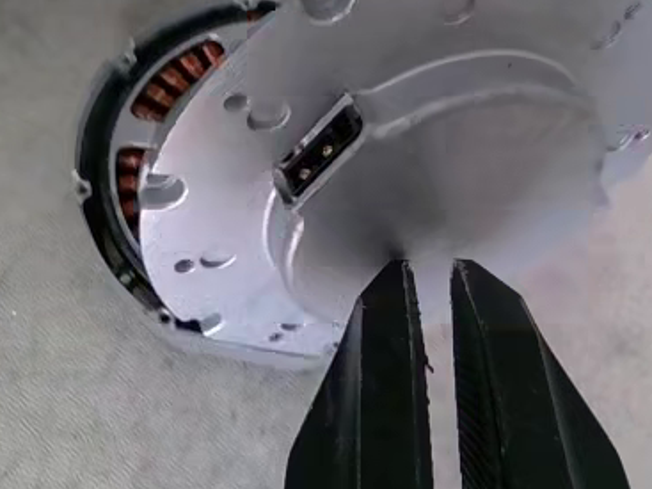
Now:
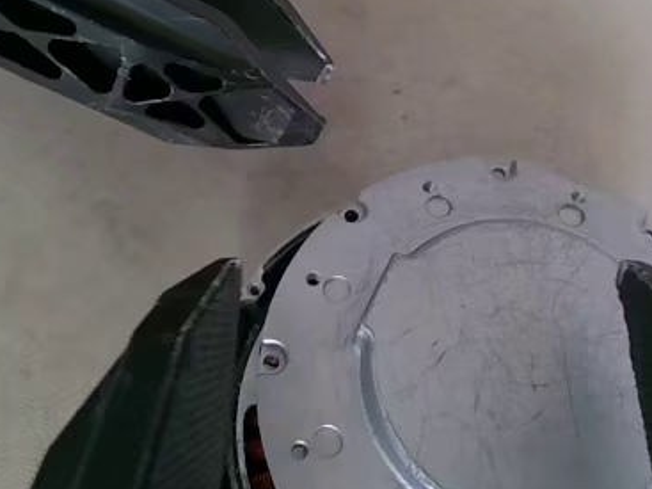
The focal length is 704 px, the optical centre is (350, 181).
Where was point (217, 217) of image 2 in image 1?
[95, 14]
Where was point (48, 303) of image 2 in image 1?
out of view
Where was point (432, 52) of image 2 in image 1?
out of view
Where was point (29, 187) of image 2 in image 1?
out of view
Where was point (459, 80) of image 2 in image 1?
out of view
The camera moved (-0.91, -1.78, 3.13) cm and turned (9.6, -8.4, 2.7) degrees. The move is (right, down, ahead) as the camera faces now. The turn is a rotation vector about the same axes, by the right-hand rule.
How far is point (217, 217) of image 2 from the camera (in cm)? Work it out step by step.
In image 1: (95, 14)
Lens distortion: small
With the camera's turn undone = (95, 14) rotated by (-9.6, 8.4, -2.7) degrees = (207, 148)
Shift in y = 148 - 217 = -69 px
Pixels from centre = 148 - 181 = -33 px
Depth = (focal length · move down - pixels from centre · move ahead) / shift = (704 · (-1.78) - (-33) · 3.13) / (-69) = (-1253.12 - (-103.29)) / (-69) = -1149.83 / (-69) = 16.7 cm
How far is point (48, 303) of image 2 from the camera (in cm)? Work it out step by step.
In image 1: out of view, so can't triangulate
Depth by eye ≈ 15.2 cm
